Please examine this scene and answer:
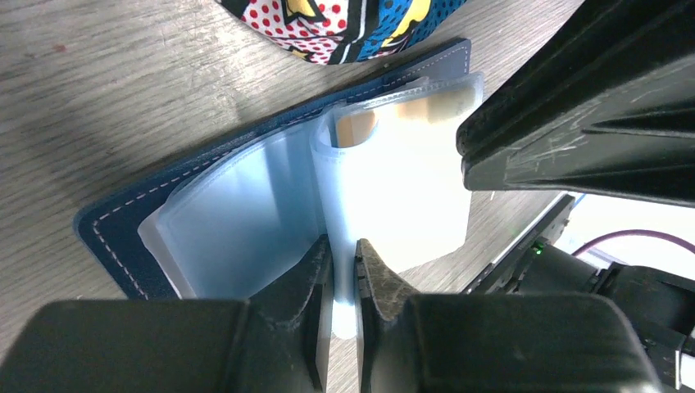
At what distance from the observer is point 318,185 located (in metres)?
0.13

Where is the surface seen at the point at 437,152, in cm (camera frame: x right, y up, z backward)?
(3.5, 1.8, -13.6)

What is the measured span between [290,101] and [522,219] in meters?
0.30

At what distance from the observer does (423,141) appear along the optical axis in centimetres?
13.1

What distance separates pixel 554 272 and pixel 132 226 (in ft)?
1.22

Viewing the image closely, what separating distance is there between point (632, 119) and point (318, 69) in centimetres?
8.7

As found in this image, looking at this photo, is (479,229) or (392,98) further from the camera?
(479,229)

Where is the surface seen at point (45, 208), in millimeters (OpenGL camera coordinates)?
(-70, -2, -81)

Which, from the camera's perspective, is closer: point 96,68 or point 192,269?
point 96,68

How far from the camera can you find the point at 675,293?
284 mm

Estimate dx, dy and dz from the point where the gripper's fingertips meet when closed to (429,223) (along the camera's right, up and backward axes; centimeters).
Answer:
(3.9, 0.7, -0.9)

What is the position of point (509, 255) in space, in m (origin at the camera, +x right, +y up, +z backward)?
(0.163, -0.056, -0.354)

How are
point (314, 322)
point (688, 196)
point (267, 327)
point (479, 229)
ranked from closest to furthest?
point (267, 327), point (314, 322), point (688, 196), point (479, 229)

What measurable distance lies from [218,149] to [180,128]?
0.037 feet

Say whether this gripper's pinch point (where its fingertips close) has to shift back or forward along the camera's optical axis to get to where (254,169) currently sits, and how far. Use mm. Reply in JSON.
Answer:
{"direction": "back", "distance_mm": 44}

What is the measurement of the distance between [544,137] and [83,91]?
0.11m

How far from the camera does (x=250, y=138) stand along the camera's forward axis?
10.6cm

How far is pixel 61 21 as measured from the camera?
0.226 feet

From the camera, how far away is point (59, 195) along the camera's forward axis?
0.08 meters

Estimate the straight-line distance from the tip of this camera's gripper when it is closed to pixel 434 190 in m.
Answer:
0.04

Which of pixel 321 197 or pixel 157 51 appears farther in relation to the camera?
pixel 321 197

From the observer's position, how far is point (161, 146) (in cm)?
9.2

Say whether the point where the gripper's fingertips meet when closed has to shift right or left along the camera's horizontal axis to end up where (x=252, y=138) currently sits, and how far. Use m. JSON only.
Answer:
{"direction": "left", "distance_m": 0.026}

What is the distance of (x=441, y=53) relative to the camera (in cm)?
14.7

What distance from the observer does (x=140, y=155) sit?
0.09 meters

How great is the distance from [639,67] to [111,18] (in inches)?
4.47

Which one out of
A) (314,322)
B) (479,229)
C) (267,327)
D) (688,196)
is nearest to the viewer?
(267,327)
